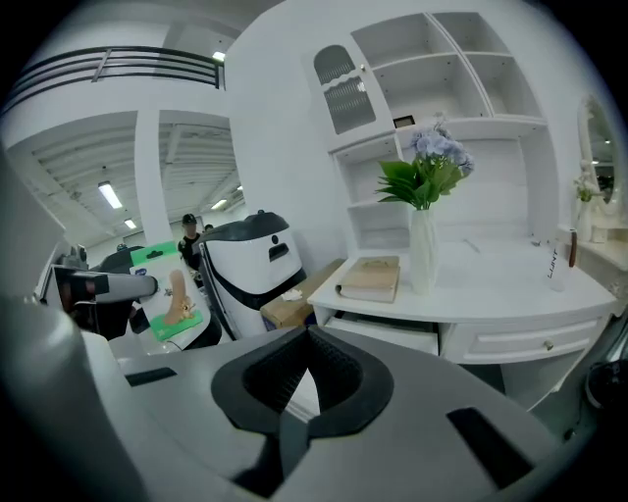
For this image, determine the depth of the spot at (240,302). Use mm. ~730 mm
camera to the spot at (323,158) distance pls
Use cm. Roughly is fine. ~87 cm
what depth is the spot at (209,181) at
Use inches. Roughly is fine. ~122 in
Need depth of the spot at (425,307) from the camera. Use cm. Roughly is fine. ~28 cm
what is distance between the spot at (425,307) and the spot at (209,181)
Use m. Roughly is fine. ~4.45 m
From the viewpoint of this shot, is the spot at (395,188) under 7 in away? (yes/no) No
